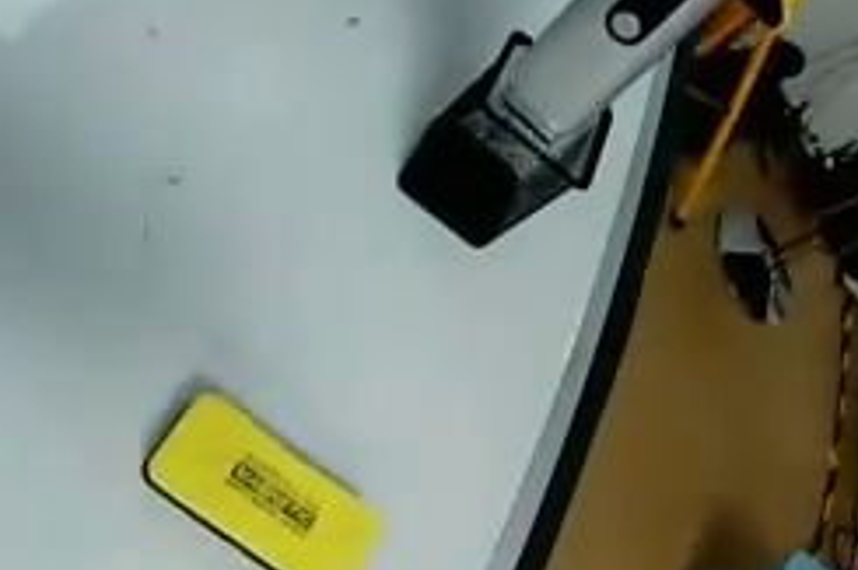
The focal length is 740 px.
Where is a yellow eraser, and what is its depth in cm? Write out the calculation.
Pixel: (218, 463)
Endpoints: (174, 430), (359, 569)
Span in pixels = √((359 - 174)² + (569 - 430)²) = 231 px
Physical span ≈ 10.8 cm
Distance = focal length × physical span / span in pixels = 740 × 10.8 / 231 = 34.6 cm
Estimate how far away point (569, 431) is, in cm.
44.2
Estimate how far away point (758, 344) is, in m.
1.82
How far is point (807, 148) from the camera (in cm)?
236.0
